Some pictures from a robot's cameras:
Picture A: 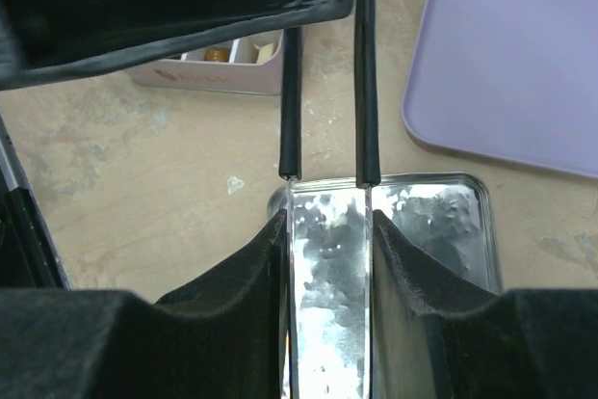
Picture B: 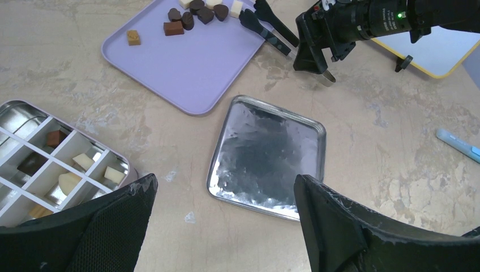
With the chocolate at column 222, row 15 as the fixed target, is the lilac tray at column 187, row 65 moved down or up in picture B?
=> up
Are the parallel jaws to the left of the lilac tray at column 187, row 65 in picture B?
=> Nope.
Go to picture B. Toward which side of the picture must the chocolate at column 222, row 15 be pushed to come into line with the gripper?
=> right
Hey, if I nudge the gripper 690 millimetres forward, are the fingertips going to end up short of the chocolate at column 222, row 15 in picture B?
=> Nope.
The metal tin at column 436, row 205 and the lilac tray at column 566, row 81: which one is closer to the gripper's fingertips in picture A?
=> metal tin
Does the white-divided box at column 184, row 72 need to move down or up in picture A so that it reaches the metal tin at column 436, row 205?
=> down
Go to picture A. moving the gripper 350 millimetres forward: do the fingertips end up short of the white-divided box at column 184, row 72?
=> Nope.
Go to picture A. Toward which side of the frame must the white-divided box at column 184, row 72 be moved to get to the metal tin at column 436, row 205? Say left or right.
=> right
